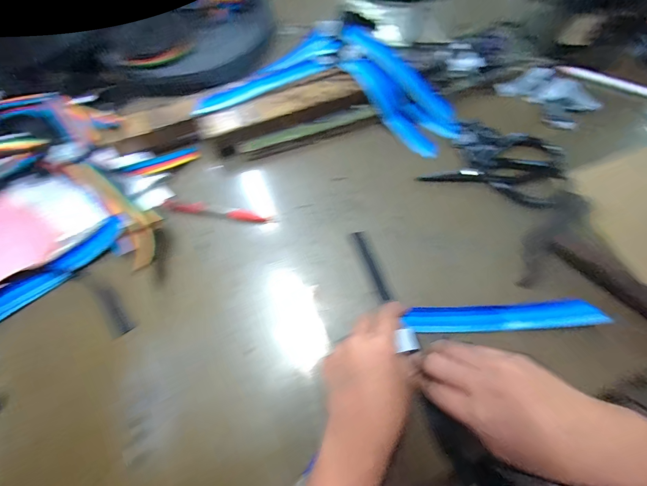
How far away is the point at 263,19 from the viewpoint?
18.51 inches

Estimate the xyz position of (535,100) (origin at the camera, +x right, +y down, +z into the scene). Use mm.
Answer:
(307, -206, 435)

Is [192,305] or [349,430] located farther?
[192,305]

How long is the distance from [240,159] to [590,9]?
513 mm

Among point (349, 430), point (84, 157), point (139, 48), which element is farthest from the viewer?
point (139, 48)

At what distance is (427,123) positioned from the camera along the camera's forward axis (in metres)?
0.407

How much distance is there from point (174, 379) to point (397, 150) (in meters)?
0.374

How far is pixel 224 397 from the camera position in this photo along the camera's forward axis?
29.4 centimetres

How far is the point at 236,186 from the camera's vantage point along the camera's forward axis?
14.75 inches

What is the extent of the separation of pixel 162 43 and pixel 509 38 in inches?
20.41

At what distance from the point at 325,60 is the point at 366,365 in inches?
14.55

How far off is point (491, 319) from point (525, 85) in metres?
0.360

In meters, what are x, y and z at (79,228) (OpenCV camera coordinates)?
(-0.275, -0.016, 0.340)

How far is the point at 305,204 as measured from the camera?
37.2cm

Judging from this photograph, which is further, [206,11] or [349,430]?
[206,11]

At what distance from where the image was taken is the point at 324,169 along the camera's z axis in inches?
15.65

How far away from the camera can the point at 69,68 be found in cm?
41.6

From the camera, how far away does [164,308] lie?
1.041ft

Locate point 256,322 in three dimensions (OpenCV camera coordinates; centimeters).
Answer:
(-7.1, 8.5, 32.3)

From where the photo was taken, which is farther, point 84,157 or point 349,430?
point 84,157

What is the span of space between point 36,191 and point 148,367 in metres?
0.249

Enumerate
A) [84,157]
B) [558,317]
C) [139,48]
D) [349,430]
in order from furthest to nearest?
[139,48] > [84,157] > [558,317] > [349,430]

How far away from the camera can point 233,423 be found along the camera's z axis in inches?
11.22
